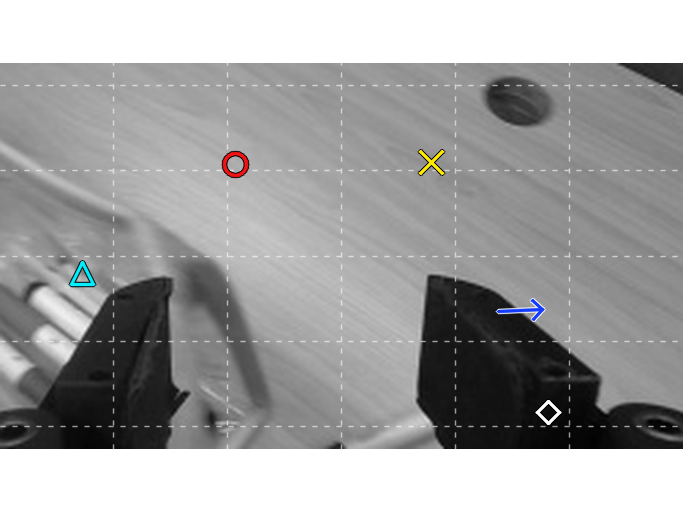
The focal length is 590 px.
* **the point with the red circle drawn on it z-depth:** 39.4 cm.
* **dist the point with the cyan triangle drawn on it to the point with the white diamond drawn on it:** 31.7 cm.
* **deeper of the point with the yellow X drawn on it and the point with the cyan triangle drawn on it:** The point with the yellow X drawn on it.
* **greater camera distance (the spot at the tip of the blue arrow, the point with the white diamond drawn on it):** The spot at the tip of the blue arrow.
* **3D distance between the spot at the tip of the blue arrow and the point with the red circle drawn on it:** 21.2 cm.
